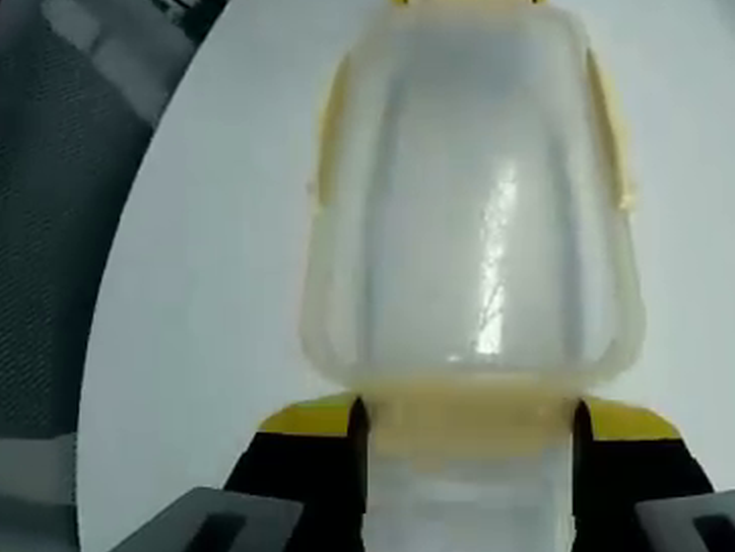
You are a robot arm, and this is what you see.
estimated 3D distance, point x=153, y=130 to point x=725, y=9: 53.3 cm
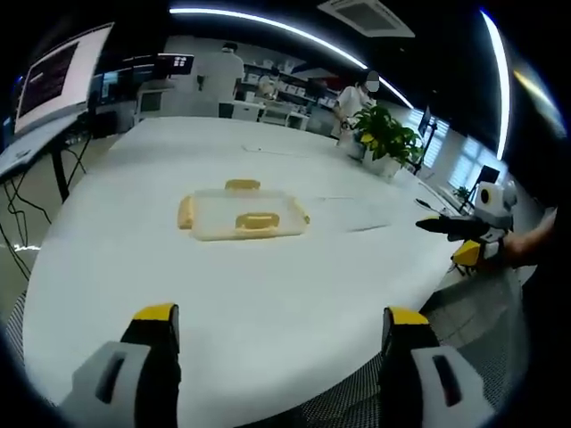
estimated 3D distance, point x=139, y=194 to point x=219, y=335: 26.7 cm
